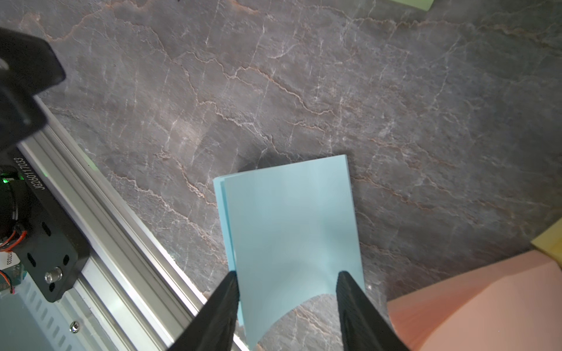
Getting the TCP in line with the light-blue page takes 5 mm to the right and 25 mm up.
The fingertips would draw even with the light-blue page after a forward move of 39 mm.
